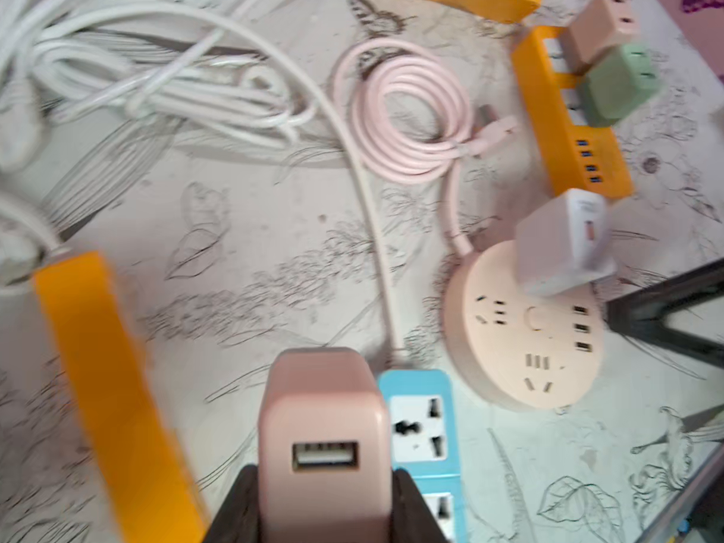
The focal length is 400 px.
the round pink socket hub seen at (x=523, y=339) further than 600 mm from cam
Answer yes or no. No
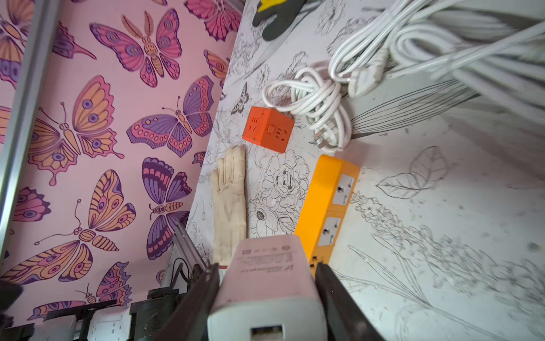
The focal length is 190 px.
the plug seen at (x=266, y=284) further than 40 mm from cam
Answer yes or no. Yes
